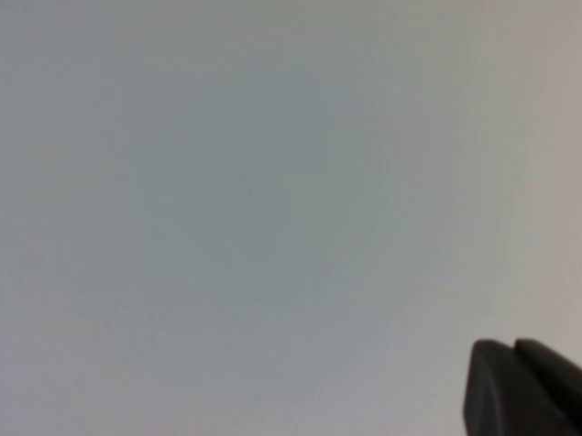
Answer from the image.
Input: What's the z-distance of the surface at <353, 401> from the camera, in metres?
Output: 0.603 metres
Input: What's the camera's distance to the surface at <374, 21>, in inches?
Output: 22.4 inches
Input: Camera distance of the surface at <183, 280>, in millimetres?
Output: 616 millimetres
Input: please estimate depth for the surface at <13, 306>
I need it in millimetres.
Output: 618 millimetres
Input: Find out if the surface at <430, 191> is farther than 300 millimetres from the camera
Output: yes
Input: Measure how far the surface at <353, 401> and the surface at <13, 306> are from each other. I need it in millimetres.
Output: 394 millimetres
